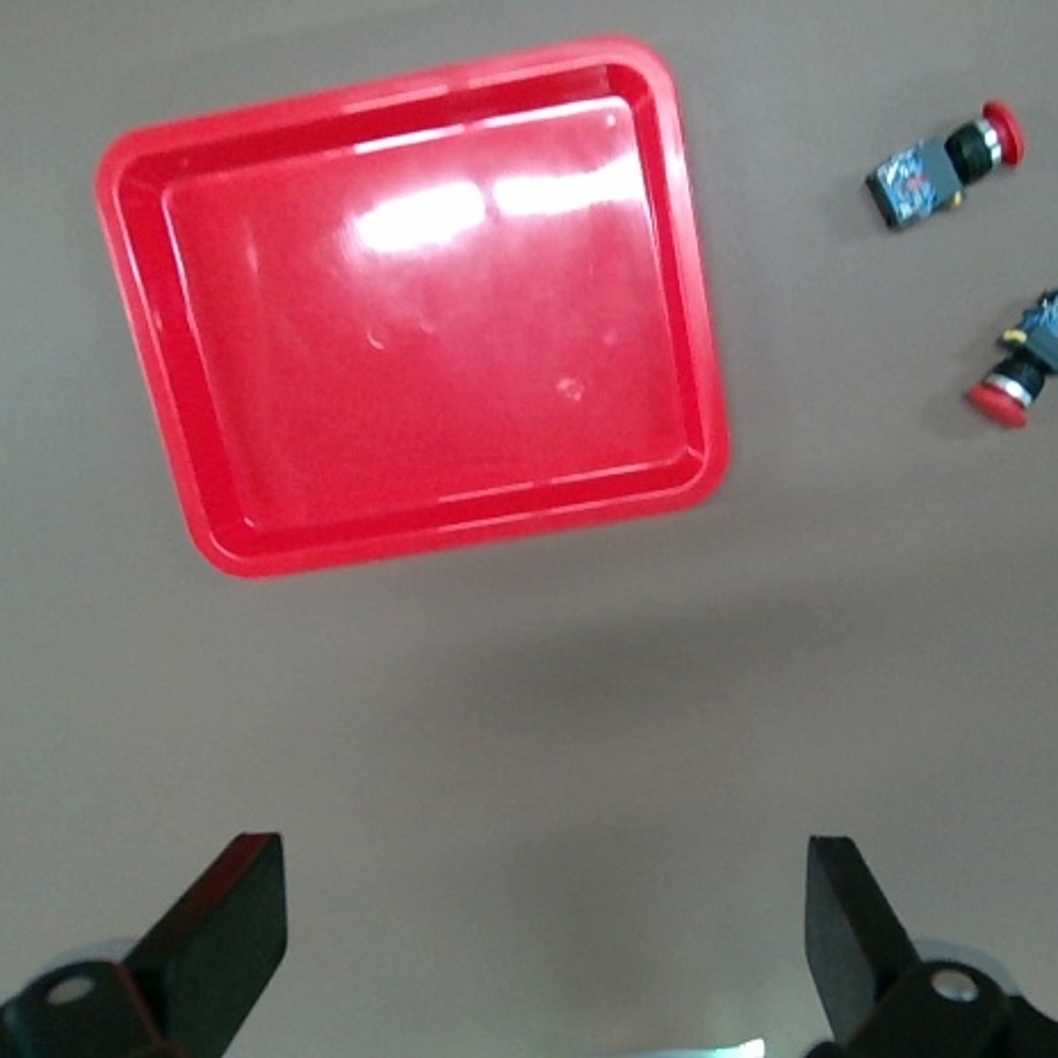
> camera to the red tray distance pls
53.2 cm
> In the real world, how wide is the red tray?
33.2 cm
